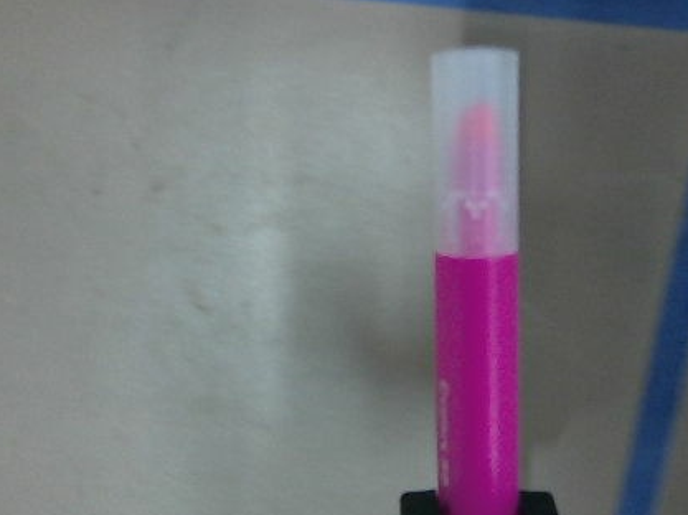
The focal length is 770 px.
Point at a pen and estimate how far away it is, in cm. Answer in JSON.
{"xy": [472, 80], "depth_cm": 15.1}
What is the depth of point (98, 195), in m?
0.196
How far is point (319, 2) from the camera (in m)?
0.183
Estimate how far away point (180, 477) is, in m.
0.213
